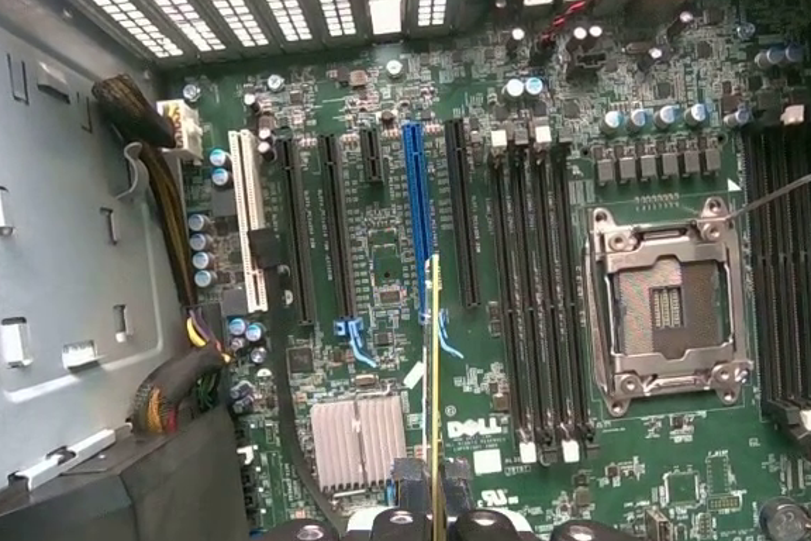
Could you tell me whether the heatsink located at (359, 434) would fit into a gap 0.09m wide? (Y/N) Y
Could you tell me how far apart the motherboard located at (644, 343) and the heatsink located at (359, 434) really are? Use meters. 0.146
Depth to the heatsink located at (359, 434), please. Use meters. 0.271
